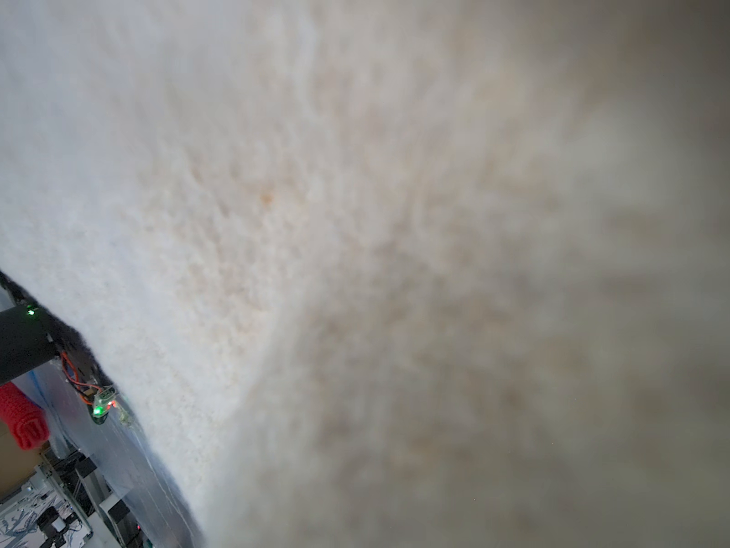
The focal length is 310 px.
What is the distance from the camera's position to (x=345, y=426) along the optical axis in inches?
2.80

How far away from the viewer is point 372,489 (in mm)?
65

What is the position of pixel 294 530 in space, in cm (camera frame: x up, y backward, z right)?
(-4.7, -5.8, -1.4)

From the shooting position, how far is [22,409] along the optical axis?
54.8 centimetres

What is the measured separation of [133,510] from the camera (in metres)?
0.526

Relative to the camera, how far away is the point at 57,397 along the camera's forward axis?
1.623ft

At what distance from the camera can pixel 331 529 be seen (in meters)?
0.063

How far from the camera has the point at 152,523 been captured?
1.539 feet

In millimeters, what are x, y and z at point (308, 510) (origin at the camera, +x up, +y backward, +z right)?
(-46, -63, -12)

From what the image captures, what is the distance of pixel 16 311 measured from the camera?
27.0 centimetres

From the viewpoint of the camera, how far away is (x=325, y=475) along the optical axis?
0.226ft
